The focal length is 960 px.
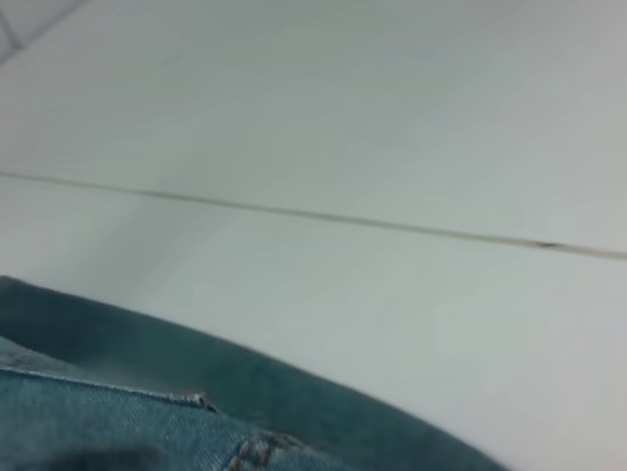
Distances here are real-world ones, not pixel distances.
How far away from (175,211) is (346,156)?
0.124 metres

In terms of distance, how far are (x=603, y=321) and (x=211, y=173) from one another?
326 mm

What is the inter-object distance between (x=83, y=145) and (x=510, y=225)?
42.0cm

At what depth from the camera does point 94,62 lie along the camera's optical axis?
3.140 feet

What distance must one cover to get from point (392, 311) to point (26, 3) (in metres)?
0.691

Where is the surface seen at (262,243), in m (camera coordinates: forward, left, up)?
(0.590, 0.031, -0.005)

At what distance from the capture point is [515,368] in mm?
439

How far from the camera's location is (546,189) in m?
0.537

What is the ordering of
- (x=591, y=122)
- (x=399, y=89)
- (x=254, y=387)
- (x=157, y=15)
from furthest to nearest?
(x=157, y=15)
(x=399, y=89)
(x=591, y=122)
(x=254, y=387)

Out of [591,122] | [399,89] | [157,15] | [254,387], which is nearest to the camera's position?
[254,387]

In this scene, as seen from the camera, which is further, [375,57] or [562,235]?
[375,57]

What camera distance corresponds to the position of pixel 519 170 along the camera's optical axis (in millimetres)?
561

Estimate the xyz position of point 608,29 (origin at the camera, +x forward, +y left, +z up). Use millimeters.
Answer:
(656, -195, 137)

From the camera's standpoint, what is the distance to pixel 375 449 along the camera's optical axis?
0.417 m

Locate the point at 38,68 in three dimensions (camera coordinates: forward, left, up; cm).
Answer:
(99.6, 28.8, 17.5)

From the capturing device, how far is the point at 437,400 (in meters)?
0.438

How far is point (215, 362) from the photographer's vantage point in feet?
1.635

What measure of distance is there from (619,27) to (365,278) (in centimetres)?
26.7

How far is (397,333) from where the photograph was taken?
0.482 m

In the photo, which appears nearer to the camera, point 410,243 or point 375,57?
point 410,243

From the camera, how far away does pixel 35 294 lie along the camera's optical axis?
0.632 metres

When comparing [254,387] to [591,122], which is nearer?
[254,387]

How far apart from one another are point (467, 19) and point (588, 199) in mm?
268
